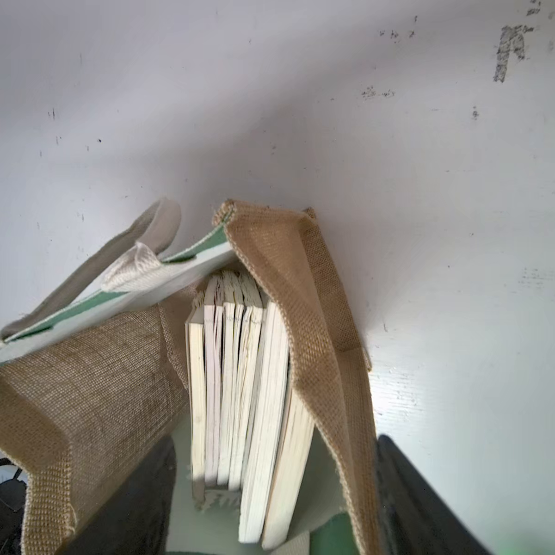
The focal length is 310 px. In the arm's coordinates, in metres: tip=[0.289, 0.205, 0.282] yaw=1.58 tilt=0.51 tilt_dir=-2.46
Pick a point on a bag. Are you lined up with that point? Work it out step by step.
Bag: at (81, 396)
Spot straight below the gripper: (317, 376)
Error right in the image ≈ -0.197 m
Error up in the image ≈ -0.053 m
Image right, in the arm's axes = (cos(yaw), sin(yaw)) = (cos(1.58), sin(1.58)) = (-0.009, 1.000)
Image up, in the arm's axes = (-sin(yaw), cos(yaw)) = (-1.000, -0.009)
Move = error right · image right + error up · image up = -0.197 · (-0.009, 1.000) + (-0.053) · (-1.000, -0.009) = (0.055, -0.197) m
Target = tip + move = (0.289, 0.205) + (0.055, -0.197) = (0.344, 0.008) m
Distance to move = √(0.055² + (-0.197)²) = 0.205 m
Lined up (within 0.02 m)? 0.205 ≥ 0.02, so no
